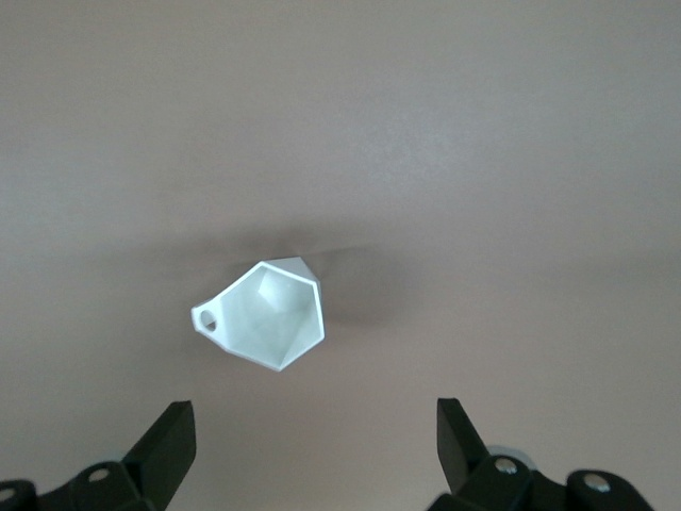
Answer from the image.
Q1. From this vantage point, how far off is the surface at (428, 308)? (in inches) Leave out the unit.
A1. 16.4

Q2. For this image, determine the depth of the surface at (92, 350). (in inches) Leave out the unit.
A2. 16.9

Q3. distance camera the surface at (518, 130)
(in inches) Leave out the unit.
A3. 15.2

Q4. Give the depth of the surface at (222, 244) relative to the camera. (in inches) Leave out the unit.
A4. 16.1

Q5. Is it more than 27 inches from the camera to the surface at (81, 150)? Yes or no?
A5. no

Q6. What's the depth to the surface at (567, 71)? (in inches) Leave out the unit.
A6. 14.8

